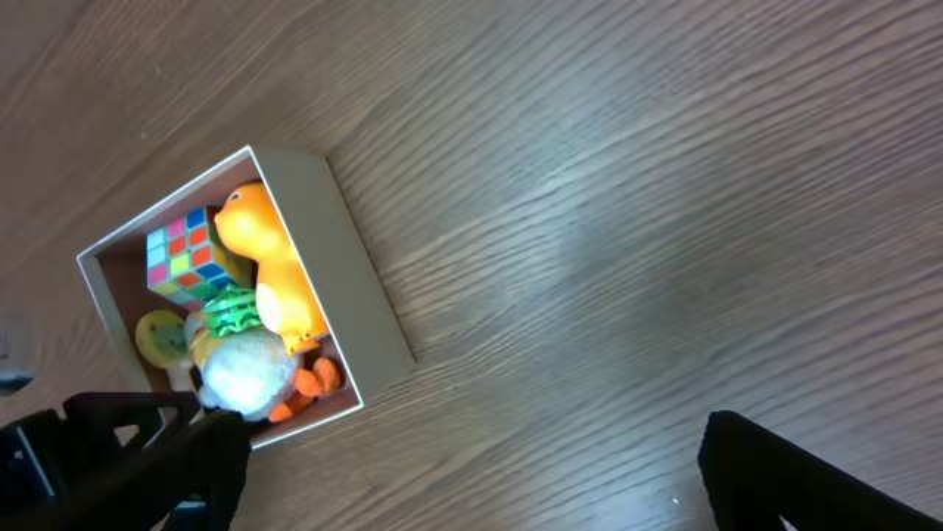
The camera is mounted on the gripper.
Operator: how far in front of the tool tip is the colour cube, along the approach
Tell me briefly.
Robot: About 0.255 meters, forward only.
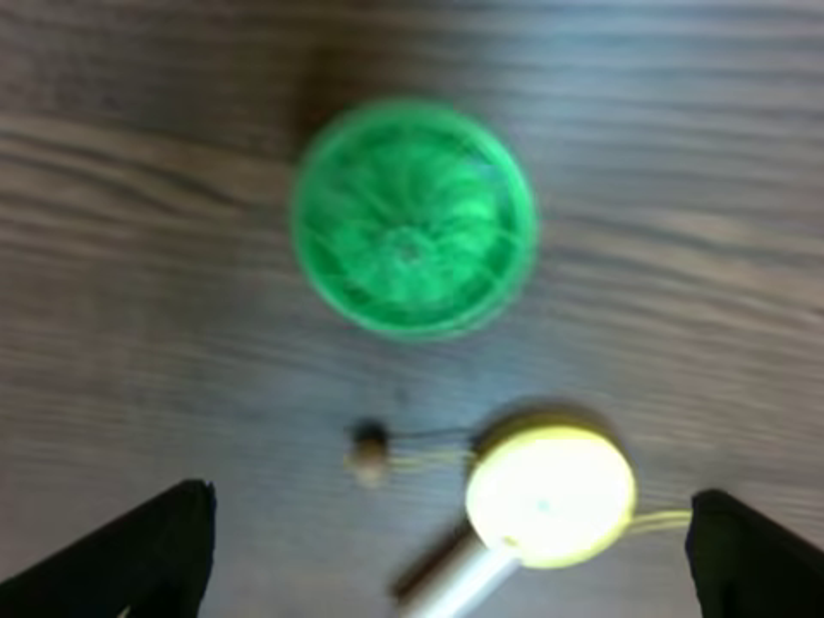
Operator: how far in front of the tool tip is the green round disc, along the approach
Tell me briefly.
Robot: About 0.040 meters, forward only.
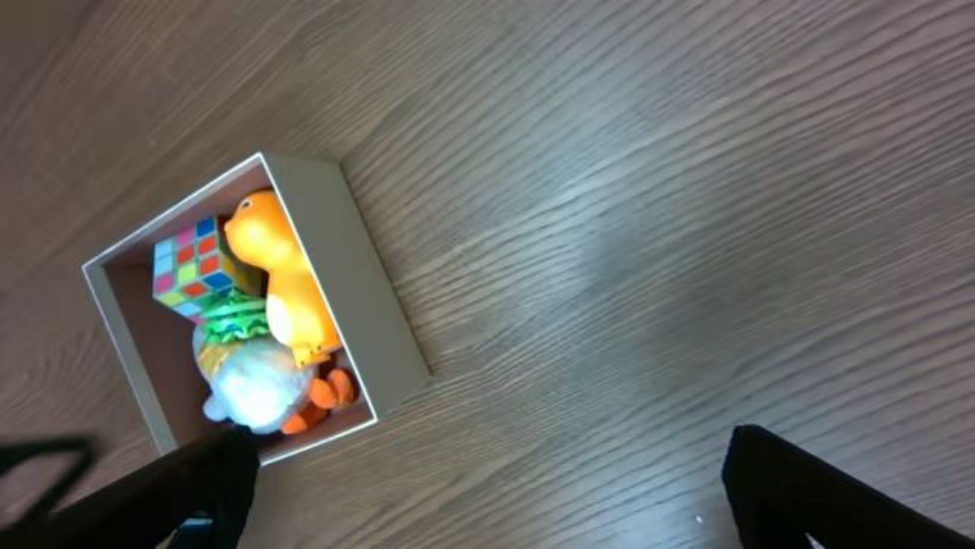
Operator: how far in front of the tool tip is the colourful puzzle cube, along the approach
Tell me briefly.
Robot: About 0.260 meters, forward only.
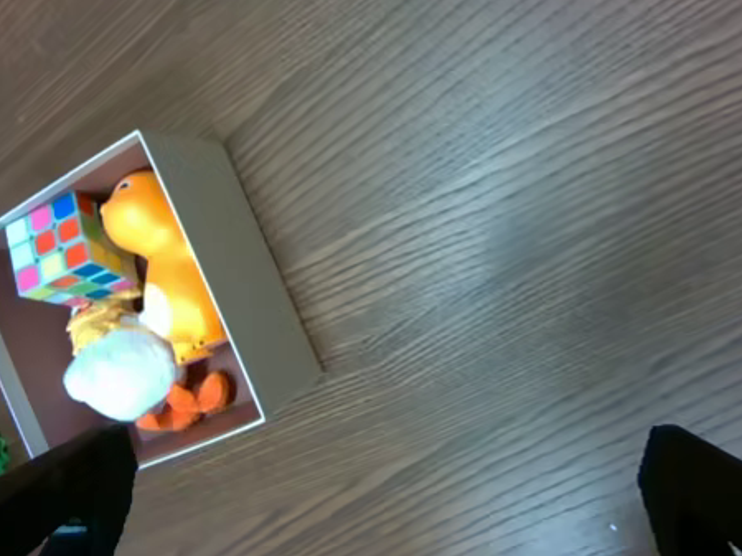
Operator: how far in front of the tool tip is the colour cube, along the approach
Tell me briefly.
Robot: About 0.254 meters, forward only.
